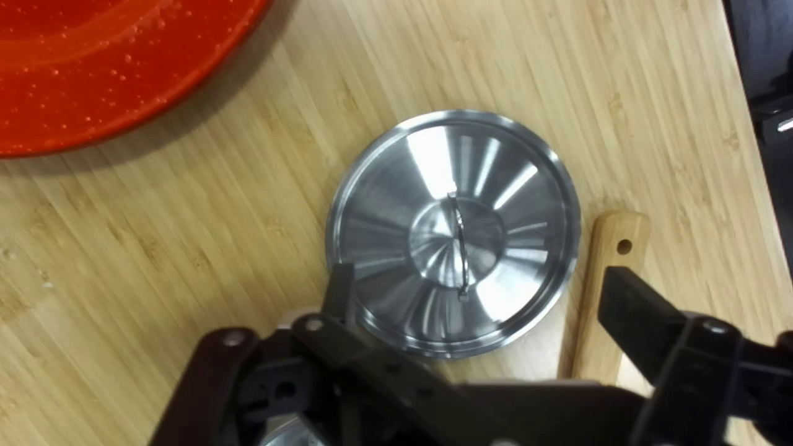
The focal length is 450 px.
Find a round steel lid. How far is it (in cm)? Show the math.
Position in the image: (455, 218)
Opposite edges: (400, 123), (508, 341)
Span in pixels = sqrt((508 - 400)^2 + (341 - 123)^2) = 243 px
Actual span: about 12.1 cm
Distance from the camera = focal length * actual span / span in pixels = 450 * 12.1 / 243 = 22.4 cm
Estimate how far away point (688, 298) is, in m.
0.240
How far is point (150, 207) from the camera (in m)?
0.209
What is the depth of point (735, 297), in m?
0.242
